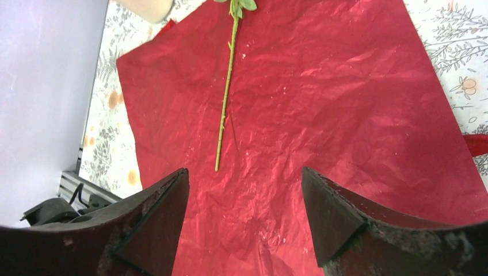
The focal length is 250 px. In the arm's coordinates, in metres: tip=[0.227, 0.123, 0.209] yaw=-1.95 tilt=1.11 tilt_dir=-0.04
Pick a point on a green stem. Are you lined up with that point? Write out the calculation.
Green stem: at (236, 18)
Spot straight below the gripper: (335, 171)
Error right in the picture ≈ -0.140 m
Error up in the picture ≈ 0.252 m
Picture right, in the arm's axes = (cos(yaw), sin(yaw)) = (cos(-1.95), sin(-1.95)) = (-0.370, -0.929)
Picture up, in the arm's axes = (-sin(yaw), cos(yaw)) = (0.929, -0.370)
Move = error right × picture right + error up × picture up = -0.140 × (-0.370, -0.929) + 0.252 × (0.929, -0.370) = (0.286, 0.037) m
New position = tip + move = (0.227, 0.123) + (0.286, 0.037) = (0.513, 0.160) m
Length of the move = √(0.286² + 0.037²) = 0.288 m
Lined up (within 0.02 m)? 0.288 ≥ 0.02, so no
